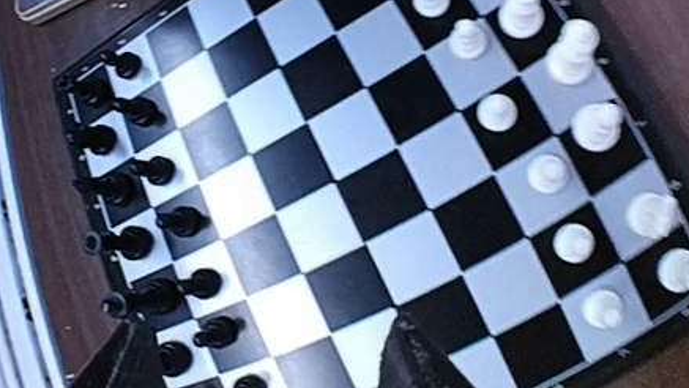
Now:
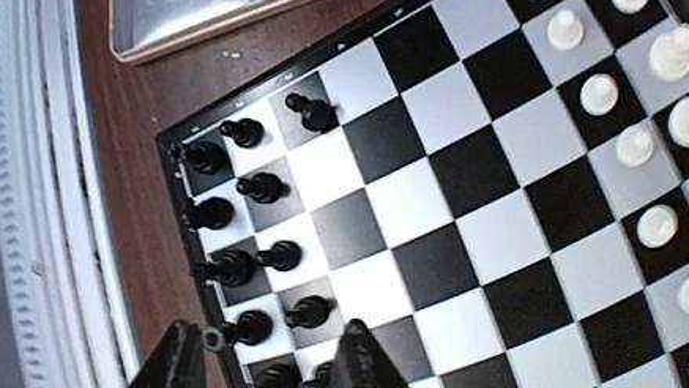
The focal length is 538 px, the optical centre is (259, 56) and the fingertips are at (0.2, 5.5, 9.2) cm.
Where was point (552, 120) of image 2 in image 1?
[391, 26]
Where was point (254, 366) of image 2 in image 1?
[139, 281]
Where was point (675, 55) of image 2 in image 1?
out of view
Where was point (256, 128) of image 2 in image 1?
[135, 61]
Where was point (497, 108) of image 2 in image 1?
[340, 20]
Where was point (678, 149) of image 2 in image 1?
[510, 41]
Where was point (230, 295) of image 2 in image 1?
[115, 215]
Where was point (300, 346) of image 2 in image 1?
[177, 256]
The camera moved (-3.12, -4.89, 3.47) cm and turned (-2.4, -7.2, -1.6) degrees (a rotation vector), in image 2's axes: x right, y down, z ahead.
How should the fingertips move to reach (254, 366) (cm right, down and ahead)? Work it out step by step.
Same point in image 1: (139, 281)
Lens distortion: too large to triangulate
Depth by eye ≈ 24.1 cm
Right of the camera ≈ -0.2 cm
Down from the camera ≈ 15.7 cm
From the fingertips = (right, down, depth) - fingertips = (-0.2, 15.7, 24.1) - (0.2, 5.5, 9.2) = (-0.4, 10.2, 14.9) cm
Between the fingers? no
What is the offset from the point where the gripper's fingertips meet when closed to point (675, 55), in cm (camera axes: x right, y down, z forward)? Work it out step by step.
Same point in image 1: out of view, so can't triangulate
Depth by eye ≈ 17.0 cm
Right of the camera ≈ 16.7 cm
Down from the camera ≈ 0.0 cm
From the fingertips = (right, down, depth) - fingertips = (16.7, 0.0, 17.0) - (0.2, 5.5, 9.2) = (16.5, -5.5, 7.8) cm
Between the fingers? no
